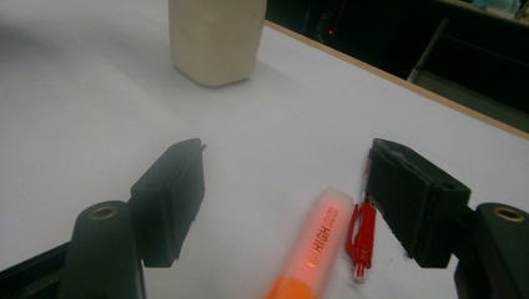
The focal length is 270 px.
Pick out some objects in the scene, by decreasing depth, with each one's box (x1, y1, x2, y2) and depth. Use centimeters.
- beige plastic container: [168, 0, 266, 86], 26.2 cm
- red pen: [346, 159, 377, 284], 16.3 cm
- orange highlighter: [267, 188, 353, 299], 14.0 cm

